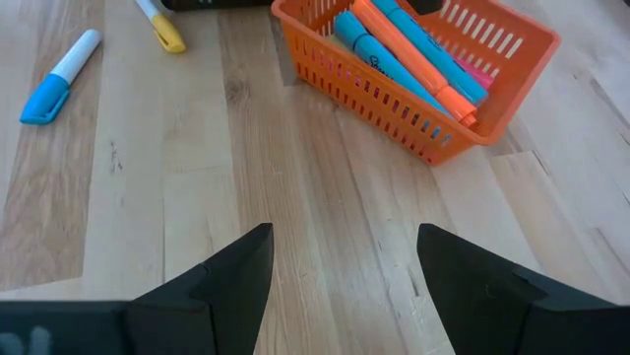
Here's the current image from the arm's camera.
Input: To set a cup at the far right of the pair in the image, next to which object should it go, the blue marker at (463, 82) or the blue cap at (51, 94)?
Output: The blue marker
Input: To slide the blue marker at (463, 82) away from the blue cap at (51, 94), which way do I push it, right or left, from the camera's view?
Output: Right
